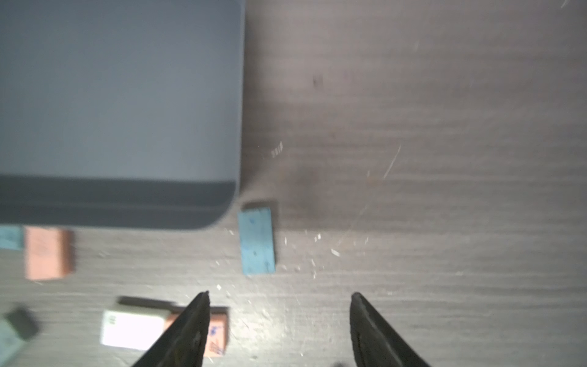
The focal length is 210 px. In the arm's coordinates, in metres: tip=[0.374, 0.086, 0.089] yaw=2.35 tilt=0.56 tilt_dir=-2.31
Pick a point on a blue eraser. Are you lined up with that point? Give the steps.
Blue eraser: at (257, 253)
Spot straight below the gripper: (289, 261)
Offset right in the image: about -0.024 m
Offset up in the image: about 0.007 m
Image right, in the arm's axes = (cos(yaw), sin(yaw)) = (cos(2.35), sin(2.35)) = (-0.703, 0.711)
Image up, in the arm's axes = (-sin(yaw), cos(yaw)) = (-0.711, -0.703)
Move = offset right * image right + offset up * image up = -0.024 * (-0.703, 0.711) + 0.007 * (-0.711, -0.703) = (0.012, -0.022) m
New position = tip + move = (0.374, 0.086) + (0.012, -0.022) = (0.386, 0.064) m
Length of the move = sqrt(0.012^2 + (-0.022)^2) = 0.025 m
Lined up (within 0.02 m)? 0.025 >= 0.02, so no
